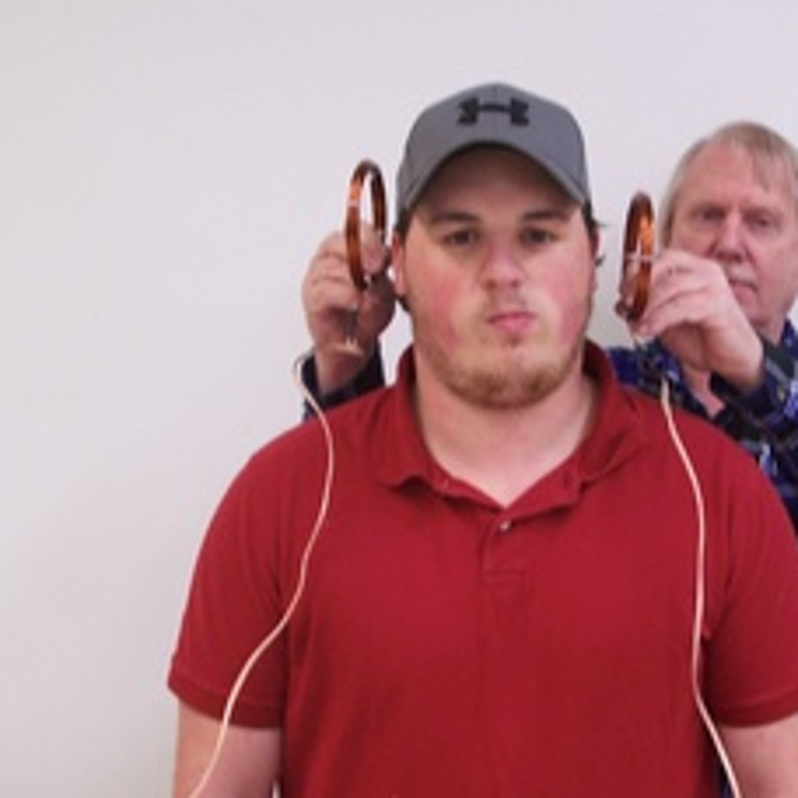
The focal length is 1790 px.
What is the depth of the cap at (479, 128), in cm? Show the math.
Opposite edges: (397, 167), (588, 167)
Real size ≈ 16.4 cm
Size in pixels = 588 - 397 = 191 px
Distance from the camera = focal length × real size / size in pixels = 1790 × 16.4 / 191 = 153.7 cm
